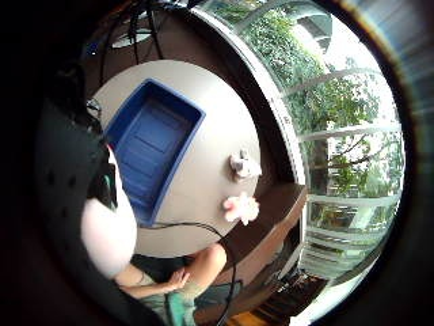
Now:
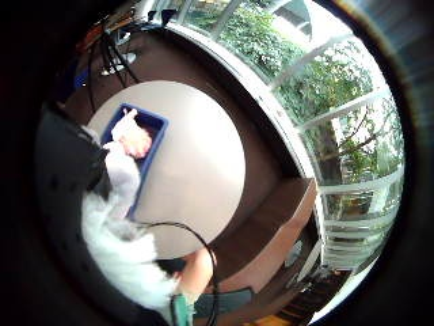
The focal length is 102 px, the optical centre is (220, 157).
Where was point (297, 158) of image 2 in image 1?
[294, 164]
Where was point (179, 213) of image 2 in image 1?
[200, 211]
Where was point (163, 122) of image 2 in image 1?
[200, 113]
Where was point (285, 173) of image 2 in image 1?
[280, 176]
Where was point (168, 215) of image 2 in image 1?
[189, 212]
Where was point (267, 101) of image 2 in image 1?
[278, 105]
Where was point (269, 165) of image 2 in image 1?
[267, 165]
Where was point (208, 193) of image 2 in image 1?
[228, 191]
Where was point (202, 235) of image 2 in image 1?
[218, 231]
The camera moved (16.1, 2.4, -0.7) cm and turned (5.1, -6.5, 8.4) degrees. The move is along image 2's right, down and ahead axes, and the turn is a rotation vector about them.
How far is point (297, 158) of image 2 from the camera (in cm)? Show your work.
Same point in image 1: (294, 164)
Lens distortion: too large to triangulate
Depth ~ 91.2 cm
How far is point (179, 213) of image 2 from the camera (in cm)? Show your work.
Same point in image 1: (200, 211)
Lens distortion: too large to triangulate
Depth ~ 36.4 cm
